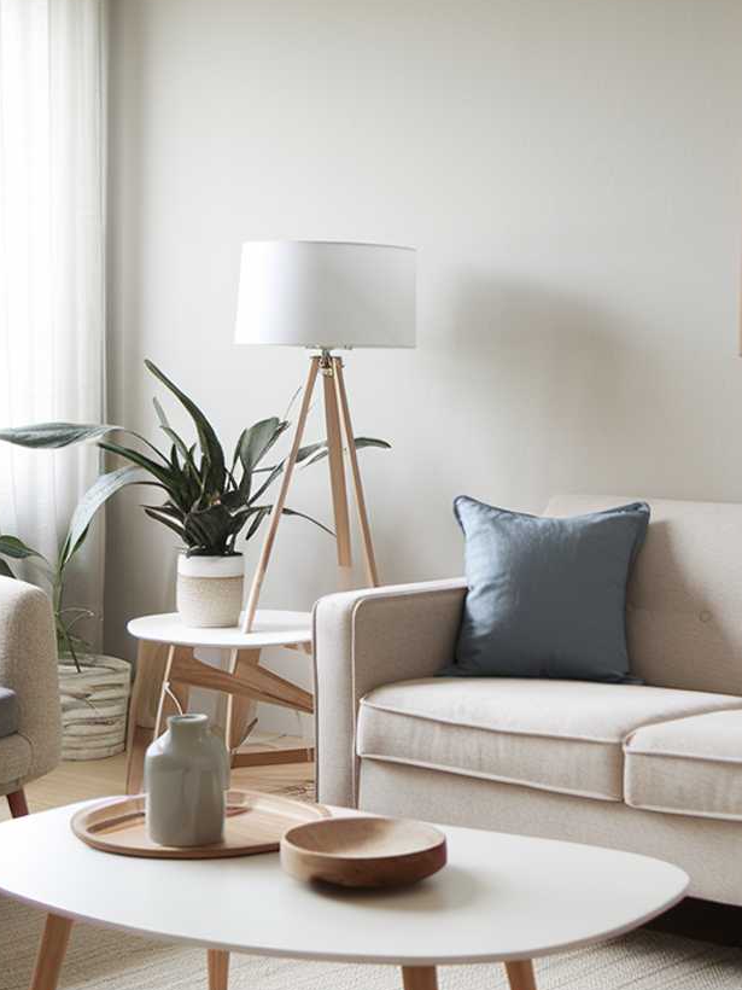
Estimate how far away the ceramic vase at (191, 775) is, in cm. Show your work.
Opposite edges: (186, 714), (186, 851)
Actual span ≈ 19.6 cm
Apparent span = 851 − 714 = 137 px
Focal length ≈ 1710 px
Depth = focal length × actual span ÷ apparent span = 1710 × 19.6 ÷ 137 = 244.6 cm
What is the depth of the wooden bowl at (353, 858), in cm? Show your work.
Opposite edges: (279, 853), (448, 853)
Actual span ≈ 22.9 cm
Apparent span = 448 − 279 = 169 px
Depth = focal length × actual span ÷ apparent span = 1710 × 22.9 ÷ 169 = 231.7 cm
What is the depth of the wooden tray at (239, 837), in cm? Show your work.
Opposite edges: (71, 828), (328, 813)
Actual span ≈ 38.8 cm
Apparent span = √((328 − 71)² + (828 − 813)²) = 257 px
Depth = focal length × actual span ÷ apparent span = 1710 × 38.8 ÷ 257 = 258.2 cm
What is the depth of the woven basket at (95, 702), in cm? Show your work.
Opposite edges: (94, 655), (94, 761)
Actual span ≈ 29.6 cm
Apparent span = 761 − 655 = 106 px
Depth = focal length × actual span ÷ apparent span = 1710 × 29.6 ÷ 106 = 477.5 cm
